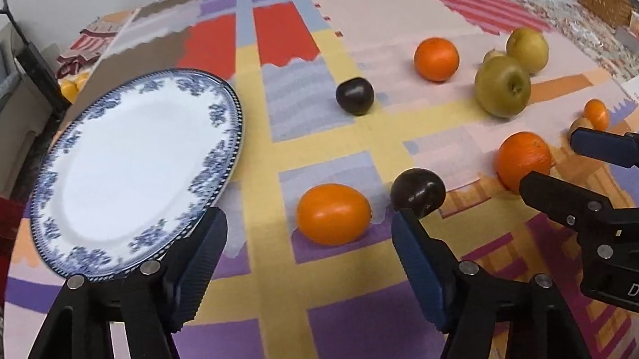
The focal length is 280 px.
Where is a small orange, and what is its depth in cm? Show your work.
Position in the image: (333, 215)
Edge pixels: (294, 215), (372, 215)
Size in pixels = 372 - 294 = 78 px
True size ≈ 3.8 cm
Distance = focal length · true size / size in pixels = 280 · 3.8 / 78 = 13.6 cm
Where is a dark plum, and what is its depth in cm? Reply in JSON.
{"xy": [418, 194], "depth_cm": 13.4}
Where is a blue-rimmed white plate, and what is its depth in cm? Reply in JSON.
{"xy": [138, 167], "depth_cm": 18.8}
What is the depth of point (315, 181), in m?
0.172
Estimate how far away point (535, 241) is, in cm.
12.2
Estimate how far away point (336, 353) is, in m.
0.104
